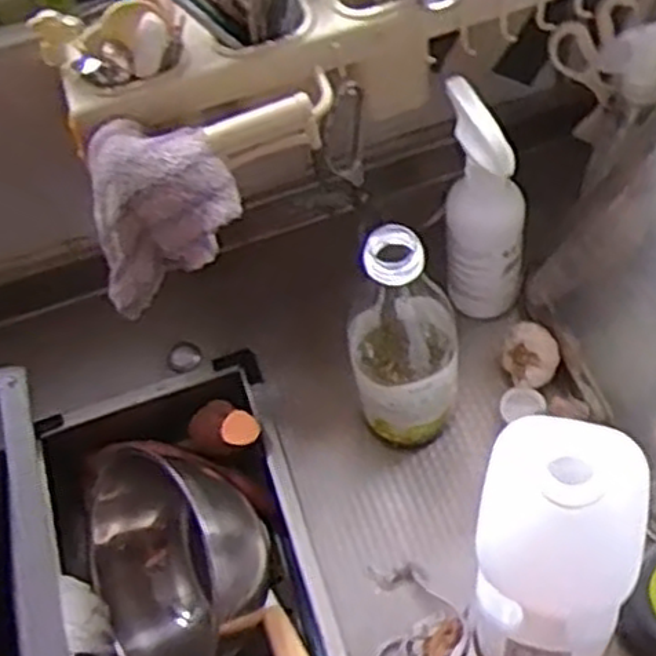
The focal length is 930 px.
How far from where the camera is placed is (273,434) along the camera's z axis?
843mm

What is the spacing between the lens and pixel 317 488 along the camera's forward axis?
823 millimetres

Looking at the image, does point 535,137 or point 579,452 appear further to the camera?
point 535,137

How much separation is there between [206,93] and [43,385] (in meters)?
0.341

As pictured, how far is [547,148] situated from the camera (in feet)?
3.104

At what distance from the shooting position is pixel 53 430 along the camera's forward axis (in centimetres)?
87.5

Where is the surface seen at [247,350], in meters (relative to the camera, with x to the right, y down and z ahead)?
(-0.076, 0.021, 0.904)

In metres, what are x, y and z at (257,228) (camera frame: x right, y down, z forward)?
(-0.066, -0.095, 0.876)

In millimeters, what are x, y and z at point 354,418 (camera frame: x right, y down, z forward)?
(26, 84, 874)

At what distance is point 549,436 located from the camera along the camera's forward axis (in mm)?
557

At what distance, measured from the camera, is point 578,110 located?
0.921 metres

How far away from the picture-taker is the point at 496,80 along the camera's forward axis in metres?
0.871

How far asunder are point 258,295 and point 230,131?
9.88 inches

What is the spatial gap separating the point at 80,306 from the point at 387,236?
399mm

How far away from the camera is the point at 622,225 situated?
0.776 metres

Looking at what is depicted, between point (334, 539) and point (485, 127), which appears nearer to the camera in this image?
point (485, 127)

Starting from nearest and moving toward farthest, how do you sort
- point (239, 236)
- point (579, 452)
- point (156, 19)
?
point (579, 452)
point (156, 19)
point (239, 236)

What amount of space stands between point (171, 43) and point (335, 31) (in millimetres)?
125

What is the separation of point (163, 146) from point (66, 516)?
1.281 feet

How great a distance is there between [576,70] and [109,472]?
546 mm

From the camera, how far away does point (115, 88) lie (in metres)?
0.691

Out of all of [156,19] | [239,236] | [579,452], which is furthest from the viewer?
[239,236]

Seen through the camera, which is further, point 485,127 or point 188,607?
point 188,607
